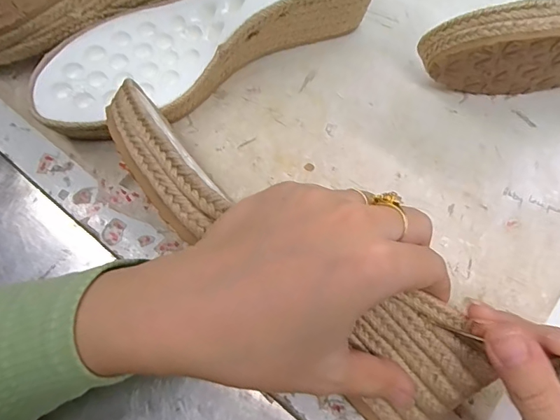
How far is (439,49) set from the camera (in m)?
0.269

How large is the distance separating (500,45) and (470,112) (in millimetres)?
67

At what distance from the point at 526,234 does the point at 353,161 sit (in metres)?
0.120

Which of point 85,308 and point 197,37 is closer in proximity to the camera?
point 85,308

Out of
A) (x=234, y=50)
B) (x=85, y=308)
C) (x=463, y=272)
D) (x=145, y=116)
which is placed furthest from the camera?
(x=234, y=50)

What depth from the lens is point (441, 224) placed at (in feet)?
0.938

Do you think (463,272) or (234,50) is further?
(234,50)

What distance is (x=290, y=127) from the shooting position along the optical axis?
311 millimetres

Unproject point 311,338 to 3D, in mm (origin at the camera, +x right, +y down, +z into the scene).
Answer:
(11, 45, 160)

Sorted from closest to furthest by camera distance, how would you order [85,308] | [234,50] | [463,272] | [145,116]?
1. [85,308]
2. [145,116]
3. [463,272]
4. [234,50]

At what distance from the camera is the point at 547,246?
27.8 centimetres

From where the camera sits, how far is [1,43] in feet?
0.992

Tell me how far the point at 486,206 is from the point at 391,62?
12.9 centimetres

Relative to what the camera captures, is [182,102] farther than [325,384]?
Yes

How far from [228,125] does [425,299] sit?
7.11 inches

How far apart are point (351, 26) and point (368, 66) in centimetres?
3.4

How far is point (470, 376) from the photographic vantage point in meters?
0.214

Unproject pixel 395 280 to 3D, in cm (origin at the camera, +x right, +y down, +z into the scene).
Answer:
(4.4, 2.6, 16.6)

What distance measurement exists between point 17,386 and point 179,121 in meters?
0.188

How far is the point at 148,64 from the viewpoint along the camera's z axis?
308mm

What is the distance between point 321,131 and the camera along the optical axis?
1.014 feet

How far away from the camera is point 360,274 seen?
0.529ft

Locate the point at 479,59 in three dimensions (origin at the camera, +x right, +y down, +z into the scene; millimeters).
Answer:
(124, -94, 265)
